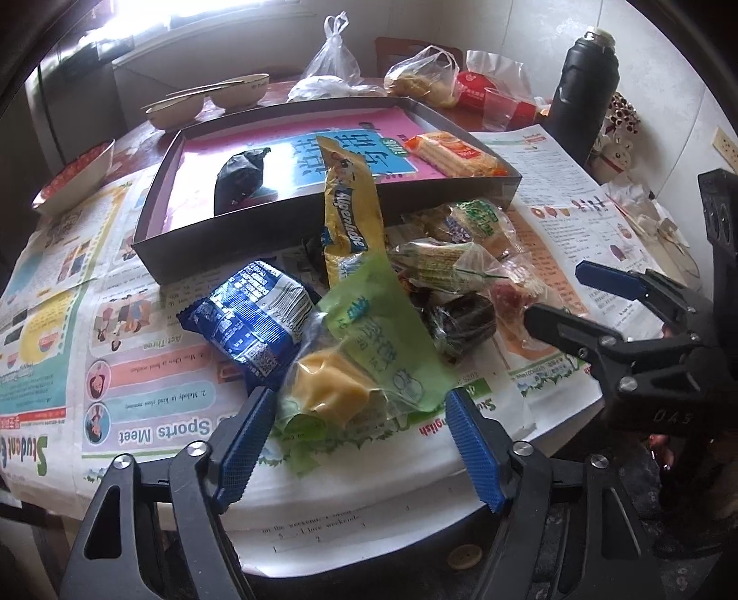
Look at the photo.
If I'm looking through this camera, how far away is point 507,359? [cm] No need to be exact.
Approx. 15cm
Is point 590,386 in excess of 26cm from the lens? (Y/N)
N
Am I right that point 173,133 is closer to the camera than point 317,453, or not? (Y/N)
N
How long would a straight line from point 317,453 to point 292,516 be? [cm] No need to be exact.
Approx. 3cm
